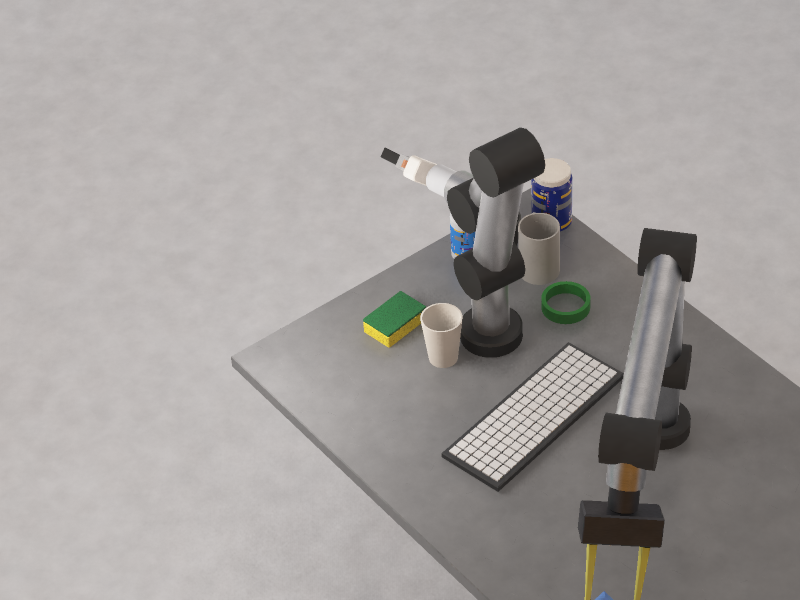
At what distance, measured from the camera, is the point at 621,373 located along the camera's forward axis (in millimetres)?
4073

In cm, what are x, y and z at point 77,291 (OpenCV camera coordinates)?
(-77.6, -2.0, 539.7)

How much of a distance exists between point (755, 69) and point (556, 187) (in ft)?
5.772

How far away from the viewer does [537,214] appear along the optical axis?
167.32 inches

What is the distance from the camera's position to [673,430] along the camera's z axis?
3.936m

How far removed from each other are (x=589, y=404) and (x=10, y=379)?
170.5 centimetres

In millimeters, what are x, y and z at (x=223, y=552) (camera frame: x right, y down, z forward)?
(-376, 538, 4782)

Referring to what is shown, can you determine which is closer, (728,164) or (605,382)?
(605,382)

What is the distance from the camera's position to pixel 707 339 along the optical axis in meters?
4.145

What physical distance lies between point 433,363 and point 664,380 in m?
0.483

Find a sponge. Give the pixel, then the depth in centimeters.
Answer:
[394, 319], 417.4 centimeters

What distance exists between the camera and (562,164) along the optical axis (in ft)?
14.175

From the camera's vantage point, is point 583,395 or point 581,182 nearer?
point 583,395

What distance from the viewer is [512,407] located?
4.021 metres

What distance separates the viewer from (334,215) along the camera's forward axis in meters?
5.552

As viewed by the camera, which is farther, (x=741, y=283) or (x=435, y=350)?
(x=741, y=283)

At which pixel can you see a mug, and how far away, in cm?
(540, 247), 420.7 cm

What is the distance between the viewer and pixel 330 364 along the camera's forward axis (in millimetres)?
4146

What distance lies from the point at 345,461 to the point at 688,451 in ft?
1.984
